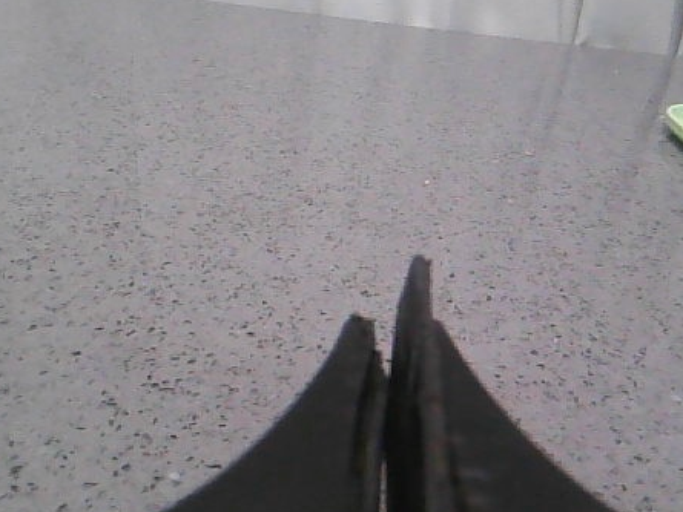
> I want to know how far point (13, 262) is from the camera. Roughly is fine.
29 centimeters
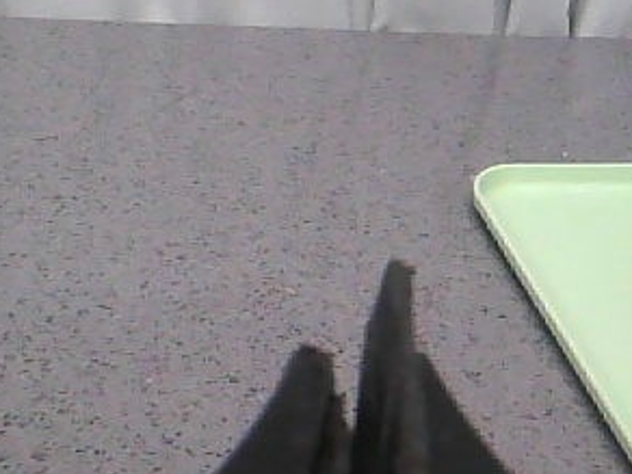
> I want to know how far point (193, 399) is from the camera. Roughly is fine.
42 centimeters
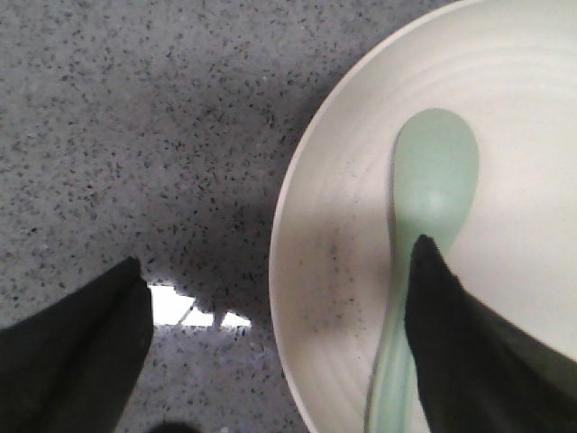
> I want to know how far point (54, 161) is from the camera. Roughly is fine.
20 centimeters
